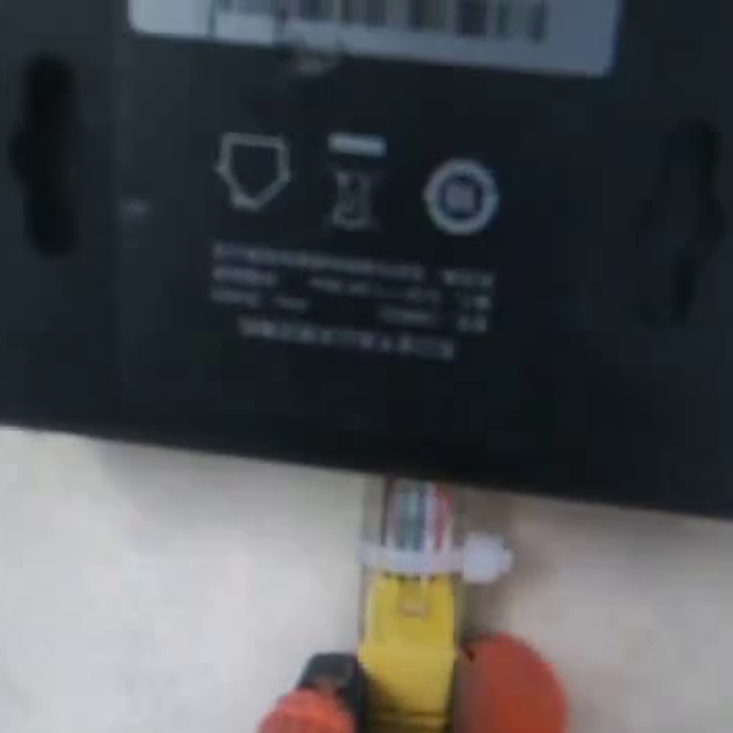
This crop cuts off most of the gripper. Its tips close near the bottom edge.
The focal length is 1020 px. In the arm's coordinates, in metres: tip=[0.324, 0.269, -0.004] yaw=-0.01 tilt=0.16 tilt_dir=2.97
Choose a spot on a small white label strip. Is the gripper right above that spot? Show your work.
Small white label strip: at (524, 36)
Where the gripper would land: (413, 726)
Gap right in the picture ≈ 0.009 m
Gap up in the picture ≈ 0.075 m
Picture right, in the arm's axes = (cos(yaw), sin(yaw)) = (cos(-0.01), sin(-0.01)) = (1.000, -0.010)
Picture up, in the arm's axes = (-sin(yaw), cos(yaw)) = (0.010, 1.000)
Move = gap right × picture right + gap up × picture up = 0.009 × (1.000, -0.010) + 0.075 × (0.010, 1.000) = (0.010, 0.075) m
Target = tip + move = (0.324, 0.269) + (0.010, 0.075) = (0.334, 0.344) m
Length of the move = √(0.010² + 0.075²) = 0.076 m
Lined up (within 0.02 m)? 0.076 ≥ 0.02, so no
